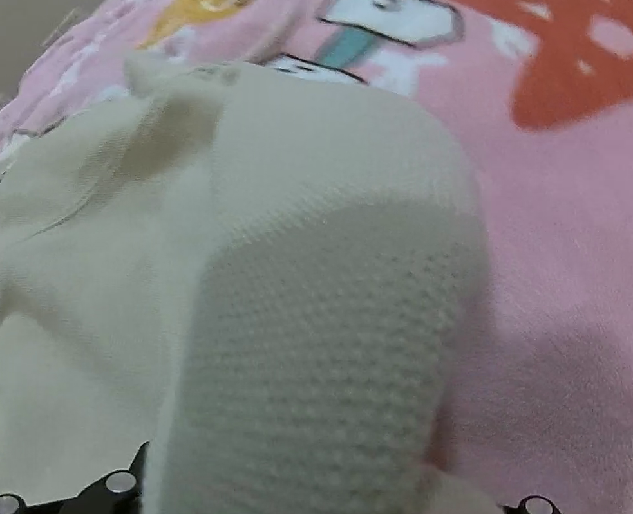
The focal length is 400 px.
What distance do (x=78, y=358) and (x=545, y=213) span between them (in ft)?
0.66

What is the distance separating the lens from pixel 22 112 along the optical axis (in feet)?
1.29

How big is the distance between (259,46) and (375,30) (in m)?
0.07

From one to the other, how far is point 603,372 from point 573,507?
4.2 centimetres

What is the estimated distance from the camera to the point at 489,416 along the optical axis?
4.04 inches

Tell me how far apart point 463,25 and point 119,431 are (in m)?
0.24

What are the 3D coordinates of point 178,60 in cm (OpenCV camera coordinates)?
(-9.3, -14.5, 24.7)

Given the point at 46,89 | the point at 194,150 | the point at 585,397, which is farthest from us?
the point at 46,89

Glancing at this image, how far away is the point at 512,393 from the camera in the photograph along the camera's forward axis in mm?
104

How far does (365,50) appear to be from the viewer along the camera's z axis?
0.18 metres

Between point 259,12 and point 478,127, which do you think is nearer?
point 478,127

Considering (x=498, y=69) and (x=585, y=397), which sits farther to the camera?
(x=498, y=69)

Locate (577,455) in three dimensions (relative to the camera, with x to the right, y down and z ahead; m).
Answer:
(0.081, 0.055, 0.089)

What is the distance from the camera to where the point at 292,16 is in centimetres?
21.3

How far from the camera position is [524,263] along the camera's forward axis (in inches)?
4.61

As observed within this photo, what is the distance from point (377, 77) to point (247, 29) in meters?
0.11

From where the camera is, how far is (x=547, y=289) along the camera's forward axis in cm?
11.1

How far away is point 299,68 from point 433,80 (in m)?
0.07

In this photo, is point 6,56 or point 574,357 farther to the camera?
point 6,56

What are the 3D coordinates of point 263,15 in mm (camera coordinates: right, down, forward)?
(-29, -163, 227)

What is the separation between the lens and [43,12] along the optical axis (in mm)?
906

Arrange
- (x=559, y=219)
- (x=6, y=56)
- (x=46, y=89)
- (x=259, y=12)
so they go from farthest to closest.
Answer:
1. (x=6, y=56)
2. (x=46, y=89)
3. (x=259, y=12)
4. (x=559, y=219)

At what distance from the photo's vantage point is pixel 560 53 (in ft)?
0.45
